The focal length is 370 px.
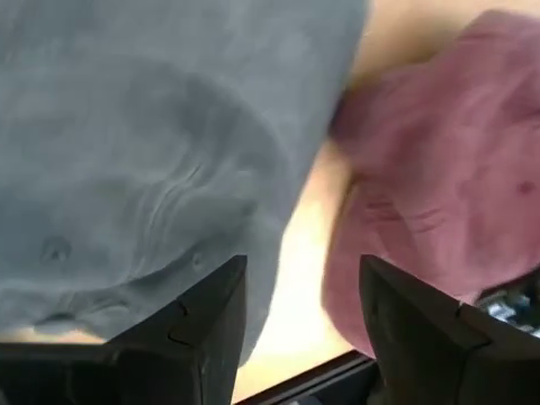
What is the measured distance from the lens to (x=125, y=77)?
14.9 cm

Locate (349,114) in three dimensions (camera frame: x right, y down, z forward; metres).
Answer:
(0.043, -0.048, 0.202)

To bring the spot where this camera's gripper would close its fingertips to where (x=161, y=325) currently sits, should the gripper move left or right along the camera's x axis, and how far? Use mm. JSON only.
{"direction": "left", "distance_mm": 26}

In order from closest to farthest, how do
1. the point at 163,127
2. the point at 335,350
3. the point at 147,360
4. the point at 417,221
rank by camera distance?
the point at 147,360, the point at 163,127, the point at 417,221, the point at 335,350

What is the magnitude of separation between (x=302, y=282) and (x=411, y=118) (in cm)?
13.7

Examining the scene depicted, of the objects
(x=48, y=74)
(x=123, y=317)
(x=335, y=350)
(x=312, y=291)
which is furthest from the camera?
(x=335, y=350)

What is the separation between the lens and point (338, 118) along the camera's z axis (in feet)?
0.674

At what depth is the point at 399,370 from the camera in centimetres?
7.8

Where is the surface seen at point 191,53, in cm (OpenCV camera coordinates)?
(-3.3, -6.4, 15.4)

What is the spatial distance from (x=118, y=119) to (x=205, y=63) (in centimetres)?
4.4

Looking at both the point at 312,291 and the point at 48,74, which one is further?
the point at 312,291

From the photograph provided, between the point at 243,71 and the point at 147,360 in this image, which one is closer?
the point at 147,360

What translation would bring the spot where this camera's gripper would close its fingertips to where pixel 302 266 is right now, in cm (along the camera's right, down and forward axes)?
(1.6, 2.5, 14.7)

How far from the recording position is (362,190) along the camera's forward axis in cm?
23.1

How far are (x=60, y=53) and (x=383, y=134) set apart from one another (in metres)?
0.151

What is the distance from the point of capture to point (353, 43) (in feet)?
0.612

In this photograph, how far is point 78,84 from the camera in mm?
143

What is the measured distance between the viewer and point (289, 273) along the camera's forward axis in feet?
0.813

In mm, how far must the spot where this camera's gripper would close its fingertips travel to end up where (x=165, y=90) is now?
97

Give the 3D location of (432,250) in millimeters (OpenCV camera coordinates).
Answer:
(95, 28, 216)

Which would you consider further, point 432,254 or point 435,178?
point 432,254

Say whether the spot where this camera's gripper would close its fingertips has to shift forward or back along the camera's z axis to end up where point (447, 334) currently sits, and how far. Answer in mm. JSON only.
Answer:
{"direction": "back", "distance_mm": 48}

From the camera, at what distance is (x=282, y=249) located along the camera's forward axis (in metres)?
0.236

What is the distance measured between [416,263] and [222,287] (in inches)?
6.63

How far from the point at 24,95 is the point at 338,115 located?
14.9 cm

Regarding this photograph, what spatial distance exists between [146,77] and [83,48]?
0.083 ft

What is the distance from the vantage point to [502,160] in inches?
8.40
